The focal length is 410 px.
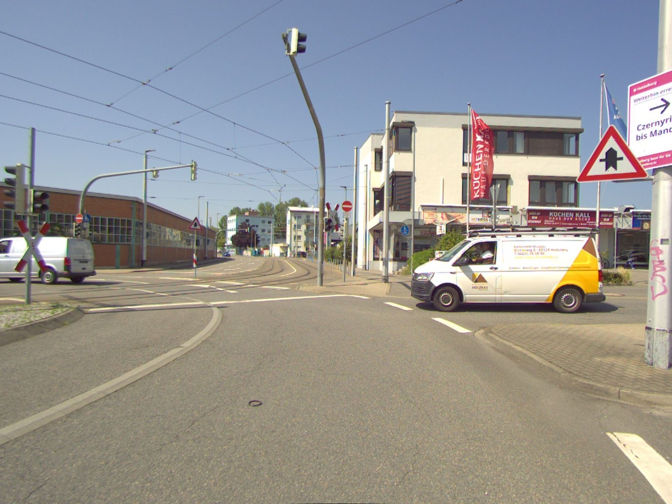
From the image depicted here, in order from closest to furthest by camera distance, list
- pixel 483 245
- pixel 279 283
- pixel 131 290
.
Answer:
pixel 483 245 → pixel 131 290 → pixel 279 283

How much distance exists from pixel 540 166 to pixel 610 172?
27695mm

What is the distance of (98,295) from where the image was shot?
1322 centimetres

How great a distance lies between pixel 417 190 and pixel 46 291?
2332 centimetres

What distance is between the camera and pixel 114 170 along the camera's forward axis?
26971mm

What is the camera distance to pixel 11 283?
15.8 metres

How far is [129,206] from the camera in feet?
114

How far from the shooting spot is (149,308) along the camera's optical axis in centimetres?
952

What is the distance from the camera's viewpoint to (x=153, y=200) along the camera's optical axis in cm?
4028

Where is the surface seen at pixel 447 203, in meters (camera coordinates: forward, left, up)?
(27.77, -7.50, 3.14)

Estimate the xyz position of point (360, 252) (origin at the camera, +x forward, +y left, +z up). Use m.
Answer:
(40.42, -2.42, -0.08)

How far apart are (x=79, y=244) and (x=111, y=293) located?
225 inches

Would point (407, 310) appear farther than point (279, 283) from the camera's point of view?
No

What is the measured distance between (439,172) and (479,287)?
2108 cm

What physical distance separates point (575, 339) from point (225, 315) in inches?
259

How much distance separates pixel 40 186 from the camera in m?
30.3

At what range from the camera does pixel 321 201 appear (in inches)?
727

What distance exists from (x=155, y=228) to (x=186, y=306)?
3514 centimetres

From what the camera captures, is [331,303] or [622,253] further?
[622,253]

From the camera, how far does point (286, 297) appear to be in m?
12.6

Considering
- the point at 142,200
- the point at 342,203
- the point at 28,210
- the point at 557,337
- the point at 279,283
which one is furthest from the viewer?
the point at 142,200

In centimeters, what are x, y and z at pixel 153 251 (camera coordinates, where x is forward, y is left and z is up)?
(4157, 1812, 1)

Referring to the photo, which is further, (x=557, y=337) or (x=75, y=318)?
(x=75, y=318)
